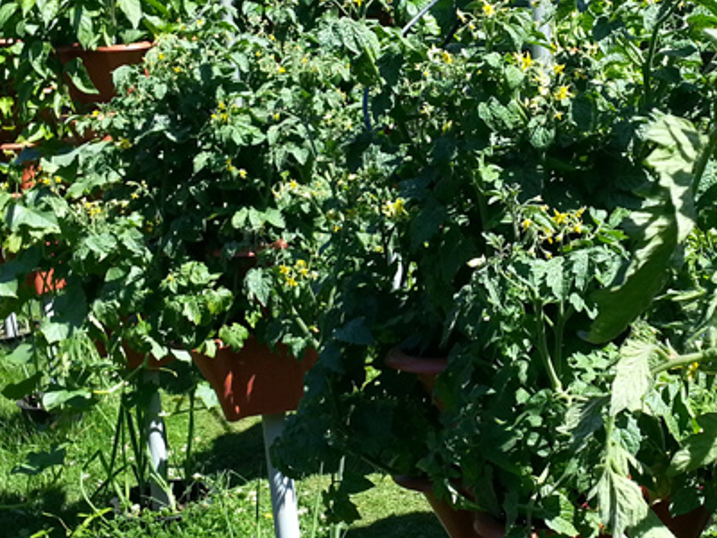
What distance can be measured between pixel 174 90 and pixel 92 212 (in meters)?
0.35

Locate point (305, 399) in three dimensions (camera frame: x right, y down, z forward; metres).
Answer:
(-0.07, 0.17, 1.89)

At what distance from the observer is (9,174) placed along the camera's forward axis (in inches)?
157

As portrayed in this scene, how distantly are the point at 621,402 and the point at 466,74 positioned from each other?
793 mm

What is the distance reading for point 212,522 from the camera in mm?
4598

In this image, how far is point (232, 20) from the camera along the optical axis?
9.79ft

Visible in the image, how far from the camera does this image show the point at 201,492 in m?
4.96

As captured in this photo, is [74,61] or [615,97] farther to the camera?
[74,61]

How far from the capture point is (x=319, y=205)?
2.48 meters

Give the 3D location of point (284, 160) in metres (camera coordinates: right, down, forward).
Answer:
(-0.15, -0.22, 2.76)

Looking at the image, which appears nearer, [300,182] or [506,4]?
[506,4]

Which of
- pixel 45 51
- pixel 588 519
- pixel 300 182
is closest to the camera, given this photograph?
pixel 588 519

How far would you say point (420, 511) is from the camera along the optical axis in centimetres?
483

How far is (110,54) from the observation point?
3955mm

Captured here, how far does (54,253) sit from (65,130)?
0.98 metres

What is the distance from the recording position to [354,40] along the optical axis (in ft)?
9.01

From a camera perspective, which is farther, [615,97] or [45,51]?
[45,51]

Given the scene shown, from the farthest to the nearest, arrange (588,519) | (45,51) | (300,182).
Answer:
(45,51), (300,182), (588,519)

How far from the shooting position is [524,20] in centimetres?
173

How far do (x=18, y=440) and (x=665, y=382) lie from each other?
4566 millimetres

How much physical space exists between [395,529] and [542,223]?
319cm

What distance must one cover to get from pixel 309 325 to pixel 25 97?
2.29 m

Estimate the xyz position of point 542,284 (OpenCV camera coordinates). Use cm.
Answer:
(21, 2, 157)
